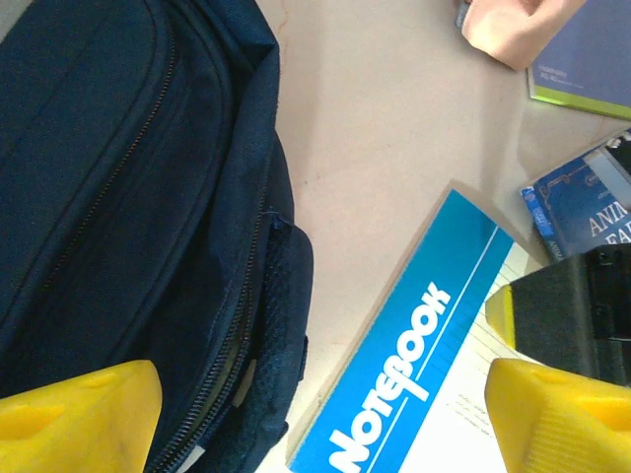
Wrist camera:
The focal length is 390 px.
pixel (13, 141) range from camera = 0.137 meters
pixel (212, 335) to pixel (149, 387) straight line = 0.056 meters
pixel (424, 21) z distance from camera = 0.279 meters
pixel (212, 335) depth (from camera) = 0.146 meters
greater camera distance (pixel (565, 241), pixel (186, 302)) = Pixel (565, 241)
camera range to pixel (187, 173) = 0.164 meters
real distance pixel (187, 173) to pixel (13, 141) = 0.061 meters
